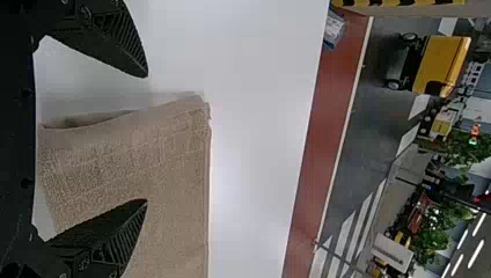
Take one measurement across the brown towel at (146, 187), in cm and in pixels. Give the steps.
True size: about 17.3 cm
Edge pixels: (43, 187), (207, 187)
Apparent size = 207 - 43 = 164 px
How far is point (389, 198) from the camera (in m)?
6.942
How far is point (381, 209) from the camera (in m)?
6.495
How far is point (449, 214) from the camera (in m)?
10.553
